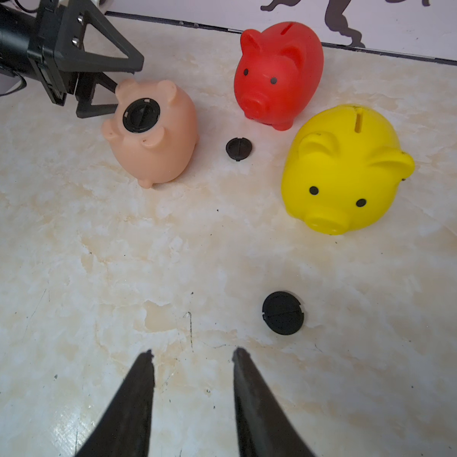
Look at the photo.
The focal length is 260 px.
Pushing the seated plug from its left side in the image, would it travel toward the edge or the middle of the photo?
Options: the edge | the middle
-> the middle
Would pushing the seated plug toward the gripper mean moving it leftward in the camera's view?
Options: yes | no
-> no
